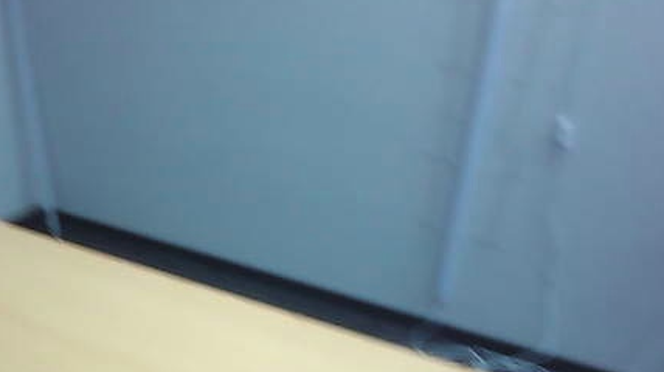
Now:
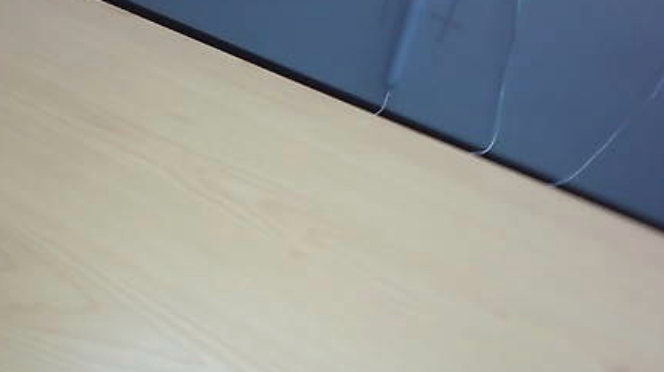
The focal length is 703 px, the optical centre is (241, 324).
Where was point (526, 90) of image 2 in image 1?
[575, 296]
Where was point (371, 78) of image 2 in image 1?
[419, 293]
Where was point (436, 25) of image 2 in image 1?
[476, 246]
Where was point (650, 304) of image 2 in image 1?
out of view
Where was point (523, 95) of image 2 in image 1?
[573, 300]
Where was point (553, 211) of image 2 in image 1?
out of view
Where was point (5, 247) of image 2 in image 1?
out of view
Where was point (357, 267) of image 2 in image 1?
out of view
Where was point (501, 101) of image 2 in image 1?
[552, 307]
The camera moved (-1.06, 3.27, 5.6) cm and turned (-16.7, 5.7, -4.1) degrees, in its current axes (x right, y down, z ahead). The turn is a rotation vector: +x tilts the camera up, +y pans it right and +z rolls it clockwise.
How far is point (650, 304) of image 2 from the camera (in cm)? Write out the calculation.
Same point in image 1: out of view, so can't triangulate
Depth by eye ≈ 60.1 cm
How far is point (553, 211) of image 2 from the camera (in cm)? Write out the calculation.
Same point in image 1: out of view, so can't triangulate
Depth by eye ≈ 67.0 cm
